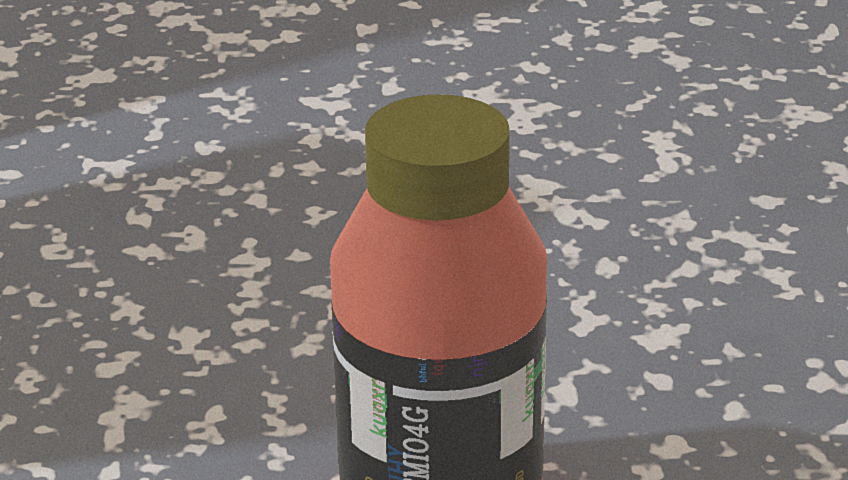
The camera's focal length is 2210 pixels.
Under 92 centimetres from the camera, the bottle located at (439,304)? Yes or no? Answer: yes
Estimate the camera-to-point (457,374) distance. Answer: 46.3 centimetres
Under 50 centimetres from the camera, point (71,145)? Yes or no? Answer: no
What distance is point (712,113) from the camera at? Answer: 67.4 centimetres
